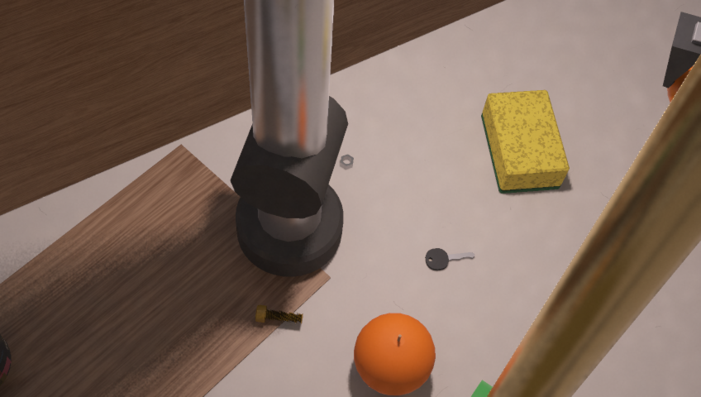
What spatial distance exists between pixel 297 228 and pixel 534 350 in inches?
14.15

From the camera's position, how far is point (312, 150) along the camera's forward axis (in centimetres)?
71.0

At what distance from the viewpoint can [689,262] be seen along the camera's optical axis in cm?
88.8

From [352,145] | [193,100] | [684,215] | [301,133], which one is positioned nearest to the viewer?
[684,215]

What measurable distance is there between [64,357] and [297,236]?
0.756 feet

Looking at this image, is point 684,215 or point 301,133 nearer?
point 684,215

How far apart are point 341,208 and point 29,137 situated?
117.8 cm

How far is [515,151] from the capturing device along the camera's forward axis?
89.2 cm

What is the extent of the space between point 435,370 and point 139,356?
0.264 meters

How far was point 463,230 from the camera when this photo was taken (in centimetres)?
89.0

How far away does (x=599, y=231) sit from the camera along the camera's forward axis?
40.0cm

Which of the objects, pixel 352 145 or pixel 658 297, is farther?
pixel 352 145

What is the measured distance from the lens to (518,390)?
1.705 feet

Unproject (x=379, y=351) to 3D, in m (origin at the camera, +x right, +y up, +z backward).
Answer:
(0.025, -0.128, -0.756)

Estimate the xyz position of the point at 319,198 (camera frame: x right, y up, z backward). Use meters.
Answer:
(-0.025, 0.000, -0.721)

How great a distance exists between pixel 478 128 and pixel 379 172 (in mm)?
121

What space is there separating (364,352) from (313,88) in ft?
0.804

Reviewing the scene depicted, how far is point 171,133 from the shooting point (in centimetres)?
185.9

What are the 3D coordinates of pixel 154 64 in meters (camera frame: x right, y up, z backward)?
(-0.421, 0.289, -1.945)

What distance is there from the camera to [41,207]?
87.3 centimetres

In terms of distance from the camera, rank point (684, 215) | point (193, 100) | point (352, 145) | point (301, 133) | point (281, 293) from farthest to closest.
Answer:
point (193, 100) → point (352, 145) → point (281, 293) → point (301, 133) → point (684, 215)

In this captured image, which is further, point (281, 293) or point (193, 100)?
point (193, 100)

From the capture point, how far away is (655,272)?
39.1cm
